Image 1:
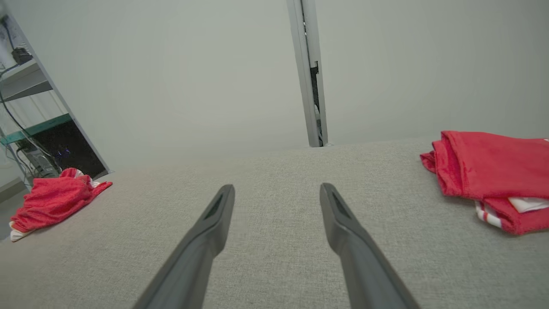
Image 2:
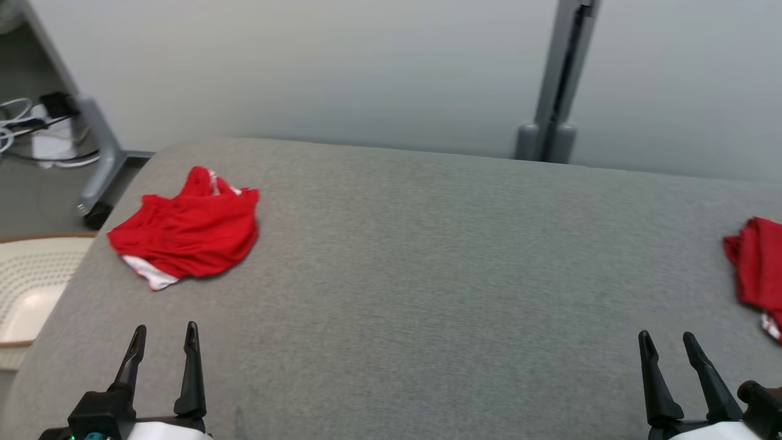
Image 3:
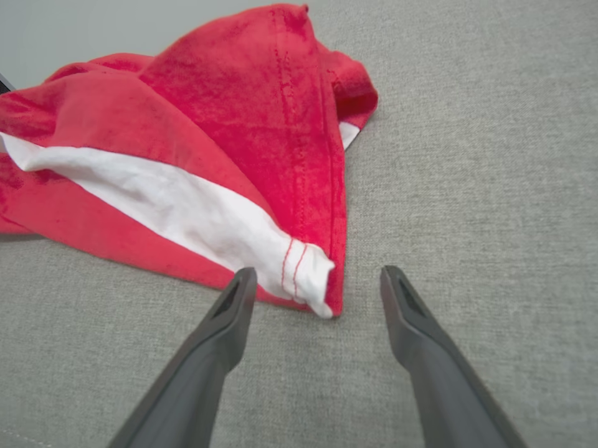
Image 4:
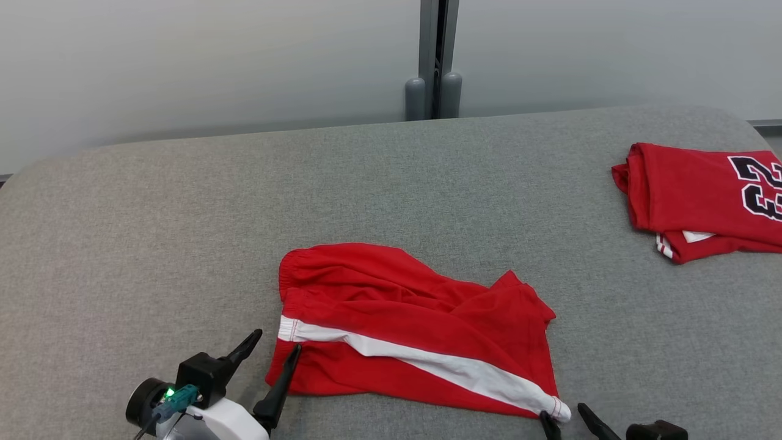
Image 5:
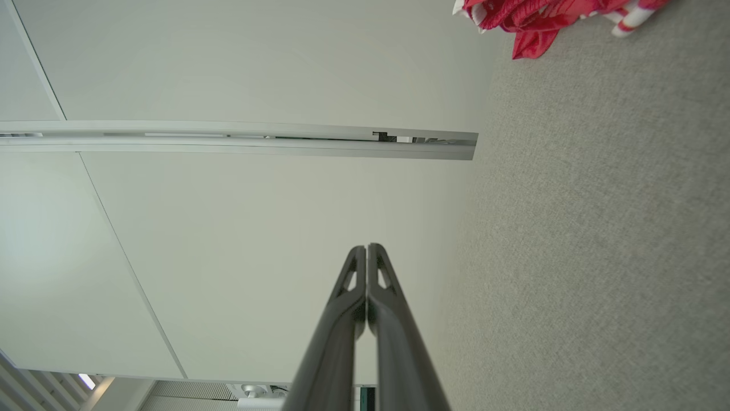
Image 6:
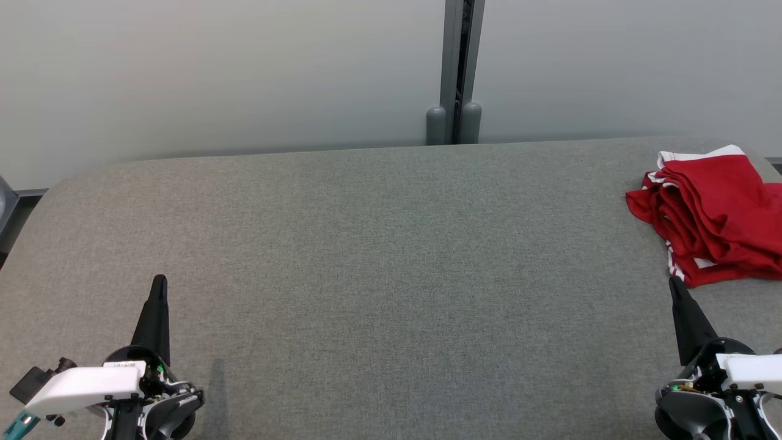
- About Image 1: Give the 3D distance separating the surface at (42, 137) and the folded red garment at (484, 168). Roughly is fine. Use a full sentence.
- The actual distance between the surface at (42, 137) and the folded red garment at (484, 168) is close to 198 centimetres.
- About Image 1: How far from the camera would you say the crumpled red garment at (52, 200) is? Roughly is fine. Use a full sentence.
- The distance between the lens and the crumpled red garment at (52, 200) is 40 centimetres.
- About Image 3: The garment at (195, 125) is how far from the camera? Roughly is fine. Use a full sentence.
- The range from the camera to the garment at (195, 125) is 15 centimetres.
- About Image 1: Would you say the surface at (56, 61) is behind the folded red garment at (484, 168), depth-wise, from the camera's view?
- Yes
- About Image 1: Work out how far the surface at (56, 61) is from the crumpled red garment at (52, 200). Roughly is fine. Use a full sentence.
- The surface at (56, 61) and the crumpled red garment at (52, 200) are 72 centimetres apart.
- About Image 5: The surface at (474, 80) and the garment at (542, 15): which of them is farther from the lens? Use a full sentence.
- Between the garment at (542, 15) and the surface at (474, 80), the one that lies farther from the camera is the surface at (474, 80).
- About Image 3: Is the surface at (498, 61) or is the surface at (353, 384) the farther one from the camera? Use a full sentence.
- Checking the surface at (498, 61) against the surface at (353, 384), the farther from the camera turns out to be the surface at (498, 61).
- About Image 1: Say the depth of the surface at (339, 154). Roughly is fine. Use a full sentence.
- In camera coordinates, the surface at (339, 154) has a depth of 39 centimetres.
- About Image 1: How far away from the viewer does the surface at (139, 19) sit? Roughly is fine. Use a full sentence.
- The distance from the camera to the surface at (139, 19) is 64 centimetres.
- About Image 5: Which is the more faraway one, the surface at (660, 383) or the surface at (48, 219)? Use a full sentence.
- Between the surface at (660, 383) and the surface at (48, 219), the more distant from the lens is the surface at (48, 219).
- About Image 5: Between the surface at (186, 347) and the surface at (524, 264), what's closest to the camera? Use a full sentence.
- Between the surface at (186, 347) and the surface at (524, 264), the one that comes first in depth is the surface at (524, 264).
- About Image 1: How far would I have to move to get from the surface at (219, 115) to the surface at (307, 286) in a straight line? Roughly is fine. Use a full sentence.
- Measured in 3D, the distance from the surface at (219, 115) to the surface at (307, 286) is 68 centimetres.
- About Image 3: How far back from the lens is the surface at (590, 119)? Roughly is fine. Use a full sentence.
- The surface at (590, 119) lies at roughly 13 centimetres from the camera.
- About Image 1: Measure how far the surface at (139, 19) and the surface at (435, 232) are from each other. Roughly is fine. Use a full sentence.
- The Euclidean distance from the surface at (139, 19) to the surface at (435, 232) measures 90 centimetres.
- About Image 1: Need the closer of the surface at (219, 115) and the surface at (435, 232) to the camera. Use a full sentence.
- Measured from the camera, the closer of the surface at (219, 115) and the surface at (435, 232) is the surface at (435, 232).
